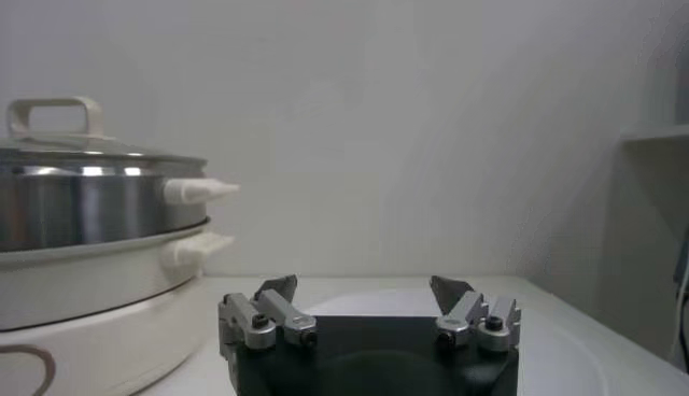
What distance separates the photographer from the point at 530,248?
0.72 meters

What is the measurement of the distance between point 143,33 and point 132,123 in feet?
0.56

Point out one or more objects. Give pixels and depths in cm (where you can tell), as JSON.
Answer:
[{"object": "lid", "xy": [64, 135]}, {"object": "plate", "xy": [571, 345], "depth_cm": 41.1}, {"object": "steamer", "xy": [93, 253], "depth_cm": 30.9}]

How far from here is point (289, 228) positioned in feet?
2.31

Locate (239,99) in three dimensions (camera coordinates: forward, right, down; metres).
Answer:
(0.677, -0.210, -0.192)

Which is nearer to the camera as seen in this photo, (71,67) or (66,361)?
(66,361)

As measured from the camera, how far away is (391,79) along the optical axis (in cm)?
68.0

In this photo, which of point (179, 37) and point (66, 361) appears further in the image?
point (179, 37)

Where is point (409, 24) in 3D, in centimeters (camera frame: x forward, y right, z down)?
(67.1, 11.7, -33.5)

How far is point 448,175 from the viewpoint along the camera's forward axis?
70.2 cm

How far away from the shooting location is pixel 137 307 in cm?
34.1

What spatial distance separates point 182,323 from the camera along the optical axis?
38.8 centimetres

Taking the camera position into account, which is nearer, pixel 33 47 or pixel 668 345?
pixel 33 47

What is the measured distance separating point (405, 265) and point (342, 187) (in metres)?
0.20

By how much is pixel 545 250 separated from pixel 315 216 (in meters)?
0.48

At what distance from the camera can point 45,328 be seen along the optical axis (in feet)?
0.96

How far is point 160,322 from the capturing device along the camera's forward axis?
0.36 meters

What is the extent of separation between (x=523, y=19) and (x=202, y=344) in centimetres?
77.9
